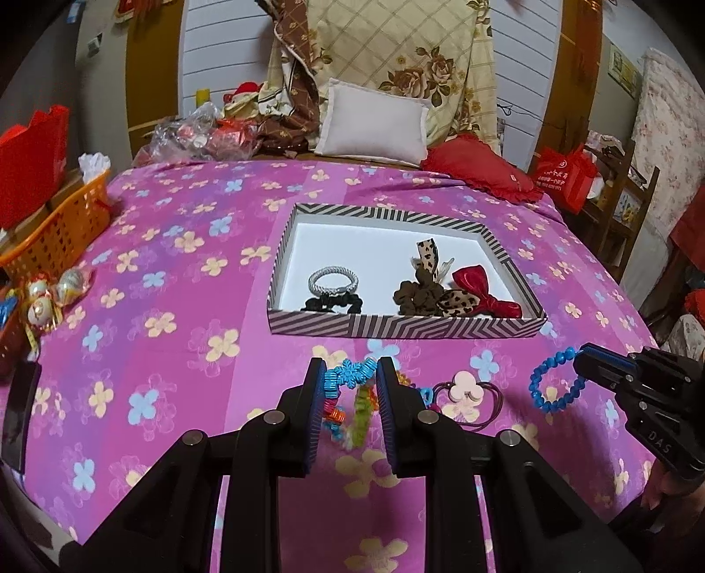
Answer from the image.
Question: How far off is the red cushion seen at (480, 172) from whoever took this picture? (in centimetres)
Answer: 71.2

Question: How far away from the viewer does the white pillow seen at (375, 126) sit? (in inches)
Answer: 32.8

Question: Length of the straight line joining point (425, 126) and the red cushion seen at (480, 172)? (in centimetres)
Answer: 38.3

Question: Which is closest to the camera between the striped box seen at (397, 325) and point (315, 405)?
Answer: point (315, 405)

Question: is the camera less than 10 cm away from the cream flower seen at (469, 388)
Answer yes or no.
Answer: No

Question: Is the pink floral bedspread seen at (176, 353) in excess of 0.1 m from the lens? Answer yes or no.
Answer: Yes

